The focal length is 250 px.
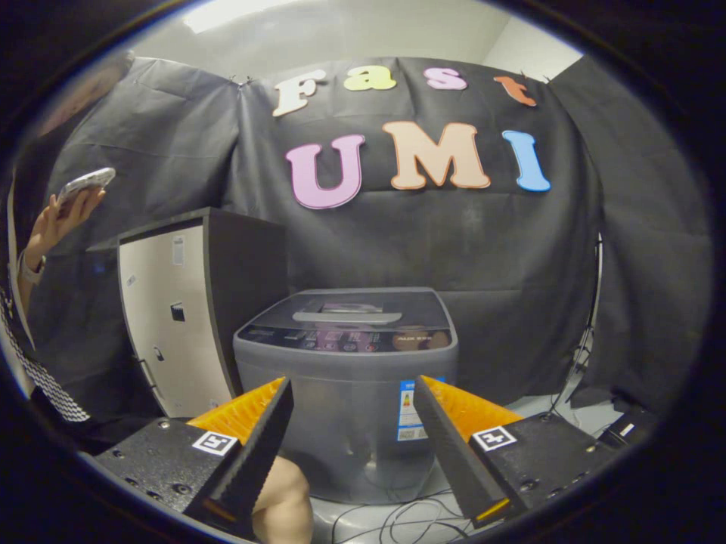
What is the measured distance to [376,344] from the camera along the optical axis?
0.325 m

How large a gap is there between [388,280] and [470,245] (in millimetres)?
298

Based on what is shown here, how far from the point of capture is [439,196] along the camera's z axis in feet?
2.433

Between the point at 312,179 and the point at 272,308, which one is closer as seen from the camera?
the point at 272,308

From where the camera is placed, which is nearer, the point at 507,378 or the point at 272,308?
the point at 272,308

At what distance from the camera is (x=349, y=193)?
2.591ft

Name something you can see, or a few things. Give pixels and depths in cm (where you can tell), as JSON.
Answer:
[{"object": "pale phone", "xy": [85, 180]}, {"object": "dark control panel", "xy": [348, 340], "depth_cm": 33.9}, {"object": "label sticker", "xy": [410, 411]}, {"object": "pale floor", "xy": [571, 414]}]

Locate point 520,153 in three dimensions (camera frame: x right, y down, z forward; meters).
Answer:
(0.575, -0.506, 0.668)

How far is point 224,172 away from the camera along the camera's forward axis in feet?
2.783

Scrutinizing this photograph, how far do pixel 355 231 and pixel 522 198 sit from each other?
60.3cm

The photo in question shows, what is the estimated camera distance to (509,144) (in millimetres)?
673

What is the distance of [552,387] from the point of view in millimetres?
729

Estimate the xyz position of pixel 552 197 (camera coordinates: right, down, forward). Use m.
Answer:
(0.687, -0.319, 0.666)

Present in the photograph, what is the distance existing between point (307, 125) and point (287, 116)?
5.41 inches

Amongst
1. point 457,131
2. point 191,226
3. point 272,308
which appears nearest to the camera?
point 191,226

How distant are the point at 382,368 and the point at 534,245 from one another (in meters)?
0.739

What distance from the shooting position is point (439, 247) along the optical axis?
2.497ft

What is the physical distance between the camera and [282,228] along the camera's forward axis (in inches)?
24.58
